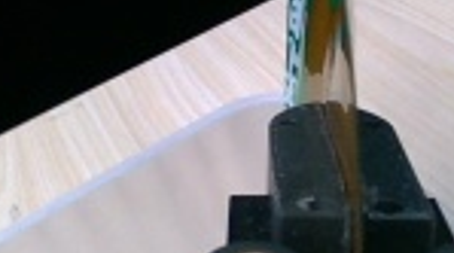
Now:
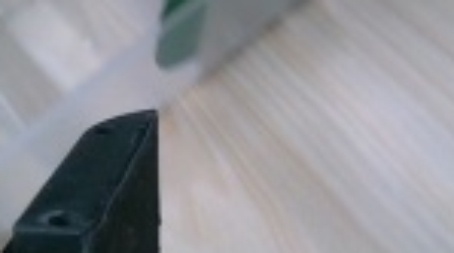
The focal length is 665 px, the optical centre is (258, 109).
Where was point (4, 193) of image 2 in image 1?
out of view
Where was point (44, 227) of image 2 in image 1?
on the gripper
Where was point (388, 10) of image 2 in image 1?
out of view
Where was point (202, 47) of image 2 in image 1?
out of view
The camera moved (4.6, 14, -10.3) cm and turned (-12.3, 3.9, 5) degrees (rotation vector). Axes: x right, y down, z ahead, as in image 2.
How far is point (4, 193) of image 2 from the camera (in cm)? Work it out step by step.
In image 1: out of view, so can't triangulate
Depth ≈ 26.1 cm
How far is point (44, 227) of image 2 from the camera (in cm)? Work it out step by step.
In image 1: it moves with the camera, so can't triangulate
Depth ≈ 6.8 cm
